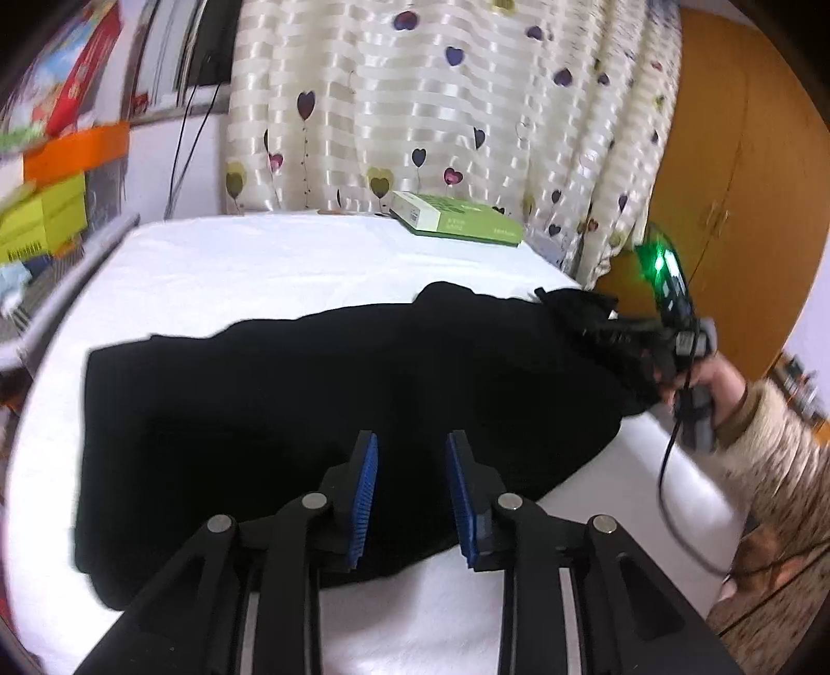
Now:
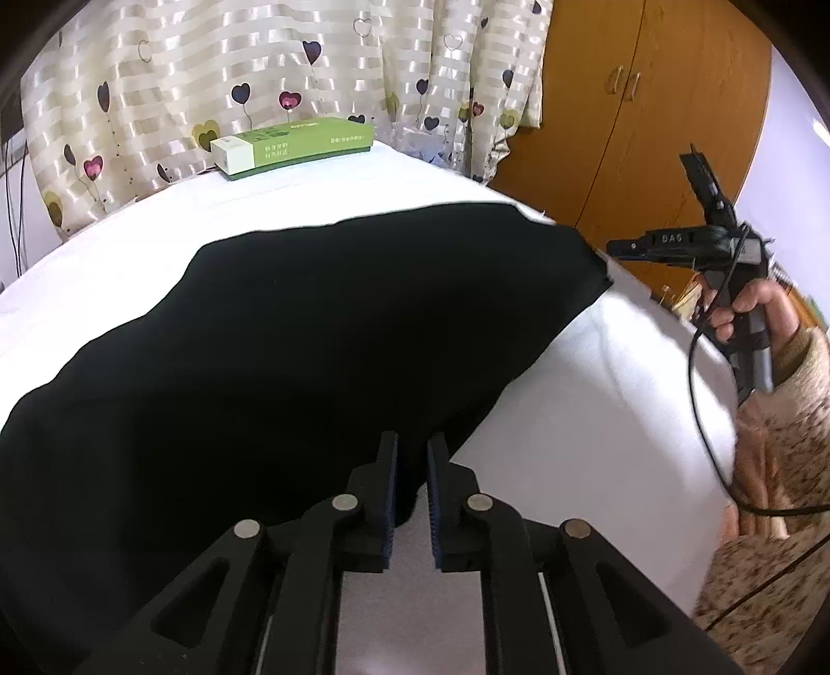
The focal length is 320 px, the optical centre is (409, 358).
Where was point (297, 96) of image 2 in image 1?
[459, 176]
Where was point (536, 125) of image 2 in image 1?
[633, 249]
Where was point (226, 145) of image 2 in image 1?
[416, 203]
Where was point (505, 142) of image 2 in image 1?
[608, 259]
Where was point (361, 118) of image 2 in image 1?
[501, 210]
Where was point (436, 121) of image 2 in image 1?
[558, 229]
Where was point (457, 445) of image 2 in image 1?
[596, 455]
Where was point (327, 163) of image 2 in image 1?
[488, 248]
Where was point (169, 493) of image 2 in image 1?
[439, 435]
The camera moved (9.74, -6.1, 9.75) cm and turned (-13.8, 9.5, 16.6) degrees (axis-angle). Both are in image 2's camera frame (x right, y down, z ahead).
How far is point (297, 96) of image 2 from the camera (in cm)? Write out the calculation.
Match in image 1: (459, 176)
Lens distortion: too large to triangulate
Depth ≈ 46.9 cm
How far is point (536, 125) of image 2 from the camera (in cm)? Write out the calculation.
Match in image 1: (633, 249)
Lens distortion: too large to triangulate
Depth ≈ 72.7 cm
